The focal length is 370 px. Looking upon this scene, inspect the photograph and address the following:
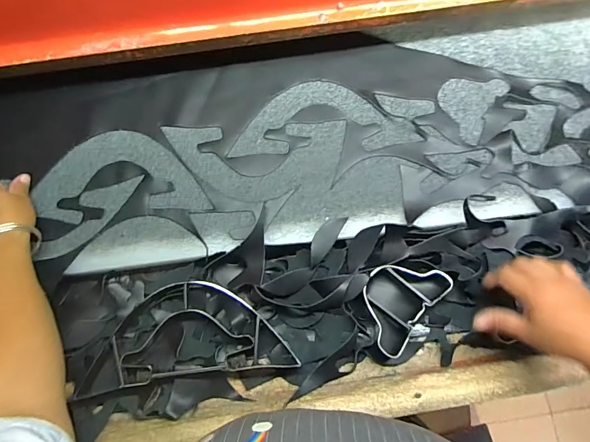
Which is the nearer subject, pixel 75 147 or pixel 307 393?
pixel 307 393

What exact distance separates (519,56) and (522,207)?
0.244 metres

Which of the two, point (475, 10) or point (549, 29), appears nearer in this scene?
point (475, 10)

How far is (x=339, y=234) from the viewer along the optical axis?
1.692 feet

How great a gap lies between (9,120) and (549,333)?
0.777 meters

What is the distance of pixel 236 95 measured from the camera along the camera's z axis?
55.8cm

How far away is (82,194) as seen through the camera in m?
0.511

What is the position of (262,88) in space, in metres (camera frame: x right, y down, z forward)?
(-0.050, -0.200, 0.561)

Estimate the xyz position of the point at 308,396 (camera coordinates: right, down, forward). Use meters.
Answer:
(0.017, 0.219, 0.465)

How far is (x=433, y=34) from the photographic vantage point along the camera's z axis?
0.596 metres

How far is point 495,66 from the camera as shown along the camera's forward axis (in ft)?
1.916

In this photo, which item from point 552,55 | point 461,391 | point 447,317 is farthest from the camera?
point 552,55

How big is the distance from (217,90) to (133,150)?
153 mm

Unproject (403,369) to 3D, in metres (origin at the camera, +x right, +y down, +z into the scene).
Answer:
(0.143, 0.197, 0.499)

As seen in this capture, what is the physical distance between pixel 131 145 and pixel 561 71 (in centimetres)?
65.9

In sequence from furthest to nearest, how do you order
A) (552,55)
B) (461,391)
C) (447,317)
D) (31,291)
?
(552,55) > (447,317) > (461,391) > (31,291)

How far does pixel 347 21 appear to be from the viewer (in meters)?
0.524

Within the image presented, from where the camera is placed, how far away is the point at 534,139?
1.824ft

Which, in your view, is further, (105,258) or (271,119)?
(271,119)

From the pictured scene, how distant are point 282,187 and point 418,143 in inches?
8.24

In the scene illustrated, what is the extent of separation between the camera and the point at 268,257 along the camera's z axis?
20.11 inches

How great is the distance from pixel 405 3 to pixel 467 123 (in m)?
0.192

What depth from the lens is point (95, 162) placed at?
0.522 meters
